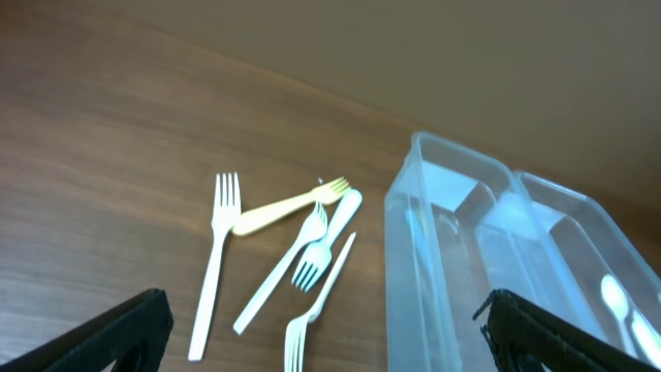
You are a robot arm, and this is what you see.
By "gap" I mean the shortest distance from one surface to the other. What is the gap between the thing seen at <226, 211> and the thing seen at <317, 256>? roughly 0.06 meters
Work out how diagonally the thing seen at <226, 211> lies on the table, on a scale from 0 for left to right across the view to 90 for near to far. roughly 82°
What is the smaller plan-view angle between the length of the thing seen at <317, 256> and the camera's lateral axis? roughly 66°
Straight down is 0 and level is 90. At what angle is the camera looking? roughly 51°
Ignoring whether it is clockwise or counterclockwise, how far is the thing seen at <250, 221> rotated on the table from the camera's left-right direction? roughly 44°
